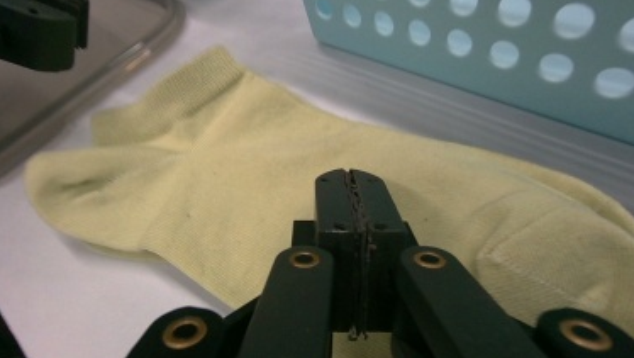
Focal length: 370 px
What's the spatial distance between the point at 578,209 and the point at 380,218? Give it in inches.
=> 1.7 in
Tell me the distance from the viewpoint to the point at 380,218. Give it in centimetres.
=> 7.6 cm
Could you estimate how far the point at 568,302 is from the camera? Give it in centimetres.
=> 7.4 cm
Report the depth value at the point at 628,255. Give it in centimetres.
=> 7.4 cm
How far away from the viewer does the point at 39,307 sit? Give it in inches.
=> 4.9 in
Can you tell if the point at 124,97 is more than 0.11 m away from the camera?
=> yes
